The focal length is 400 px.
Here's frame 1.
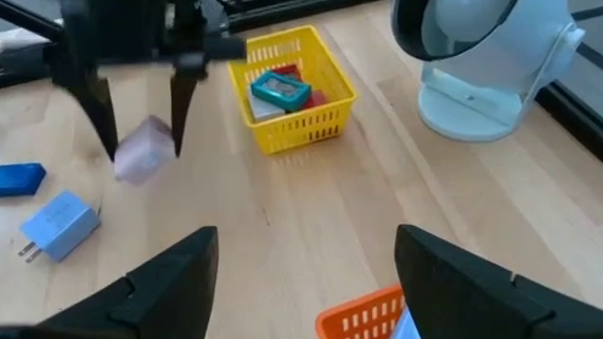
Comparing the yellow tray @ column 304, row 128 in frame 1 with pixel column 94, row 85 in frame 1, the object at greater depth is the yellow tray @ column 304, row 128 in frame 1.
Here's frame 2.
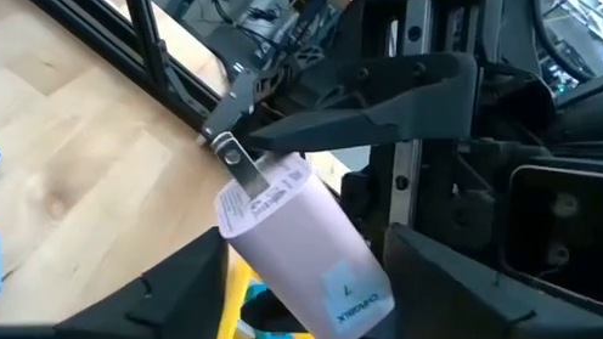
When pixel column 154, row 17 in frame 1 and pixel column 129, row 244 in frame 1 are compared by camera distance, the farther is pixel column 129, row 244 in frame 1.
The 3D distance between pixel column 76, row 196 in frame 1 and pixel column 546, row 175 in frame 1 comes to 44.3cm.
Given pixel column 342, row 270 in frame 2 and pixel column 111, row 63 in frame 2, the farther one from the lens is pixel column 111, row 63 in frame 2.
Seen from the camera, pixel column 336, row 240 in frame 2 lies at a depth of 11.0cm.
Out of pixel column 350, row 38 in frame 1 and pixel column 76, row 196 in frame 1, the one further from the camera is pixel column 350, row 38 in frame 1.
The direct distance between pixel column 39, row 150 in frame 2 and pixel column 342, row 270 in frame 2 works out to 35.4cm.
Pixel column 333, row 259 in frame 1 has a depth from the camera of 33.4cm.
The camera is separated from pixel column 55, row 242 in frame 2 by 31.5cm.
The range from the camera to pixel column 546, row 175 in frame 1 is 37.7cm.
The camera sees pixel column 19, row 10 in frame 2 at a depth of 42.5cm.
